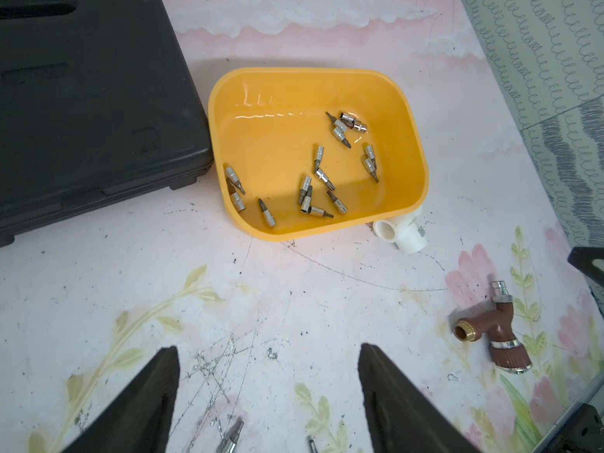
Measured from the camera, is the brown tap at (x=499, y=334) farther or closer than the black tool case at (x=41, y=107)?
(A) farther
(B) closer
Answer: (A)
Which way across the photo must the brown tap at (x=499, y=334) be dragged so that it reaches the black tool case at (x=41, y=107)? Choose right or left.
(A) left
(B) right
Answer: (A)
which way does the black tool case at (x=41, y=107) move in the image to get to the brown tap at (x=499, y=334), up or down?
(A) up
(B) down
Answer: (B)
